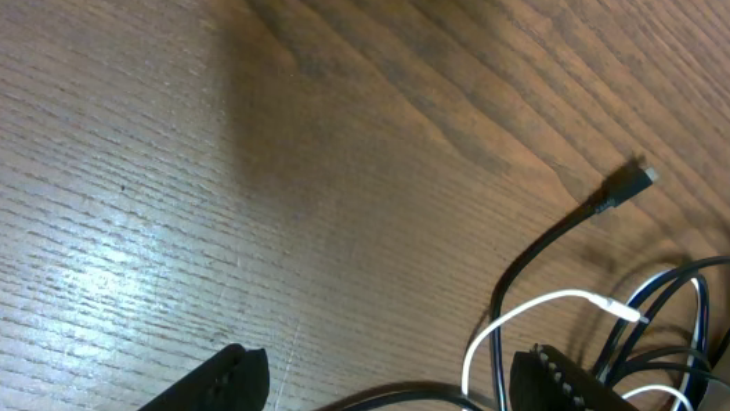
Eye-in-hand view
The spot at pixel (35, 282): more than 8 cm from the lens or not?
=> yes
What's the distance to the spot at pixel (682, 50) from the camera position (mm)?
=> 216 mm from the camera.
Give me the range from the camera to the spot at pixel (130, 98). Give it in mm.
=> Roughly 157 mm.
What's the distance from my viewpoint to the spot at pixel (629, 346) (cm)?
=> Approximately 24.7 cm.
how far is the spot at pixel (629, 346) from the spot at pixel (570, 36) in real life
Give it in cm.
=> roughly 17.6 cm
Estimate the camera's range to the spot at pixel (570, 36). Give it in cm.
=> Somewhere near 19.7 cm.
